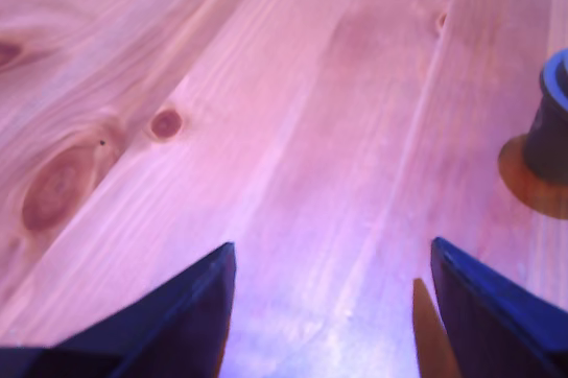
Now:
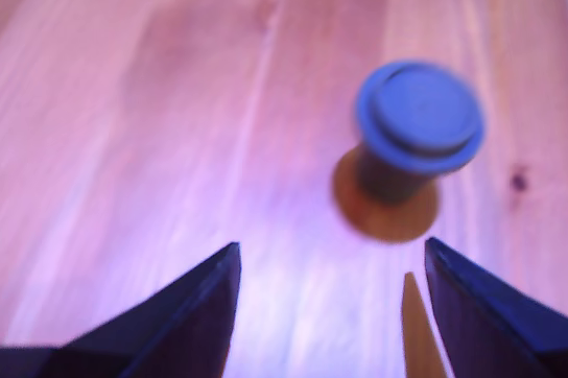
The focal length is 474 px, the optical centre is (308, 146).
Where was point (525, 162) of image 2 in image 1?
out of view
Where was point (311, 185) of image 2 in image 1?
[479, 160]
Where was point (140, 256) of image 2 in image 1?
[331, 191]
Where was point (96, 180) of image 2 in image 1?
[296, 130]
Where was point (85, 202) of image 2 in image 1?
[287, 145]
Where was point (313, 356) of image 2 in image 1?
hidden
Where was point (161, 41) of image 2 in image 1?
[348, 36]
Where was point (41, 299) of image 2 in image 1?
[253, 209]
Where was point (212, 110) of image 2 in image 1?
[390, 91]
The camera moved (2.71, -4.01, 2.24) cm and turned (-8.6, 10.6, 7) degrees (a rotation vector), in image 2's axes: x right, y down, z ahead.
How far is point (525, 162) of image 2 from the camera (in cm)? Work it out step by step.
Match in image 1: out of view, so can't triangulate
Depth by eye ≈ 17.3 cm
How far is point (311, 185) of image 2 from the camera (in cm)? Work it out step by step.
Match in image 1: (479, 160)
Lens distortion: small
Corrected for the turn = (479, 160) rotated by (8.6, -10.6, -7) degrees = (382, 75)
Parallax in y = 75 - 185 = -110 px
Pixels from centre = 75 - 146 = -71 px
Depth = (focal length · move down - pixels from centre · move ahead) / parallax = (474 · (-4.01) - (-71) · 2.24) / (-110) = (-1900.74 - (-159.04)) / (-110) = -1741.7 / (-110) = 15.8 cm
